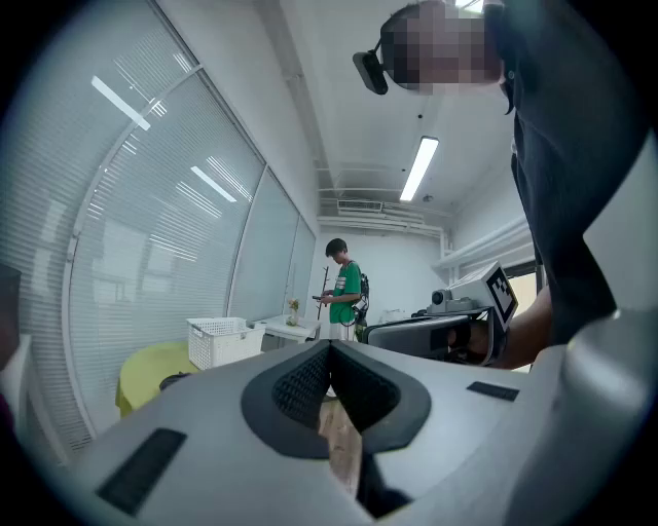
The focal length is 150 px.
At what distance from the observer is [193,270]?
2.736ft

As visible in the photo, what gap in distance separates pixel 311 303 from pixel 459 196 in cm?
383.9

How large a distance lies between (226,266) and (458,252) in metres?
3.271

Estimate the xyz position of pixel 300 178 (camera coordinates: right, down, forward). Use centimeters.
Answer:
(-44.4, -135.6, 222.6)

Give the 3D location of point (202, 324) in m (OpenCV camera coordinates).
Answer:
(-0.651, 0.306, 0.636)

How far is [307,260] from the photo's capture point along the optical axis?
3.065 meters

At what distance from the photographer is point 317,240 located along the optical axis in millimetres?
3524

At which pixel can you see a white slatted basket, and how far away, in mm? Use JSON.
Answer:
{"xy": [221, 338], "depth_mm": 521}

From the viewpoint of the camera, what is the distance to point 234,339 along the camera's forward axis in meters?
0.588

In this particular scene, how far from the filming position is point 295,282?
257.2cm

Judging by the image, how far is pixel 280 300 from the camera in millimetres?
2086

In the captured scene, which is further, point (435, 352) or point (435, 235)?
point (435, 235)

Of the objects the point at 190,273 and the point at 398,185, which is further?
the point at 398,185

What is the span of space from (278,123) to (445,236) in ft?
12.123

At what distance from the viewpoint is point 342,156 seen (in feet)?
7.791

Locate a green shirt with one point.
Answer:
(344,287)

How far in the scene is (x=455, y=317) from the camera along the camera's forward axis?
0.412ft

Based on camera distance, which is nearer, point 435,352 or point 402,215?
point 435,352

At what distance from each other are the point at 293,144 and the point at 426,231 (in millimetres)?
3033
